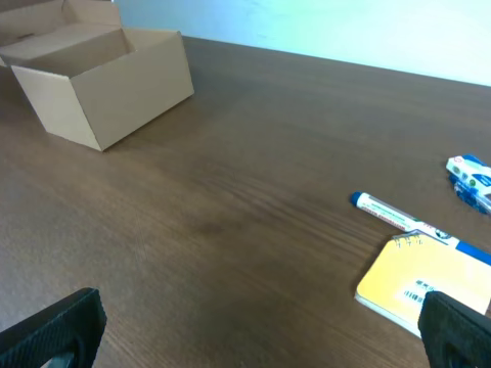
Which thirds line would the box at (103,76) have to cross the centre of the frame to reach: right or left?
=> right
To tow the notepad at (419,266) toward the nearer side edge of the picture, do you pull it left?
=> no
